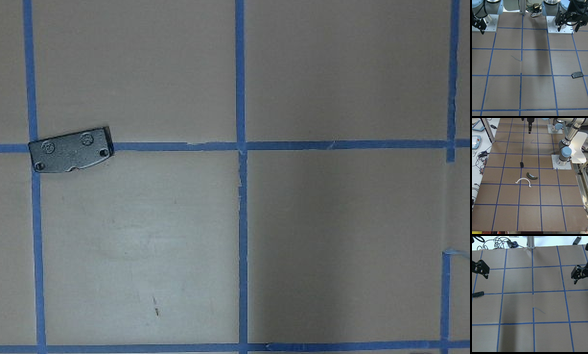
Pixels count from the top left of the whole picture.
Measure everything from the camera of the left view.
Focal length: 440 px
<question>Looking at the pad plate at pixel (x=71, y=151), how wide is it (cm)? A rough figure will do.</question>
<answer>4 centimeters</answer>
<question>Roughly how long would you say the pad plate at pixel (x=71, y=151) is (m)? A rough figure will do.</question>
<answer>0.09 meters</answer>
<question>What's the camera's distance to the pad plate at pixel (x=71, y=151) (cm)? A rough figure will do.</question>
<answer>50 centimeters</answer>
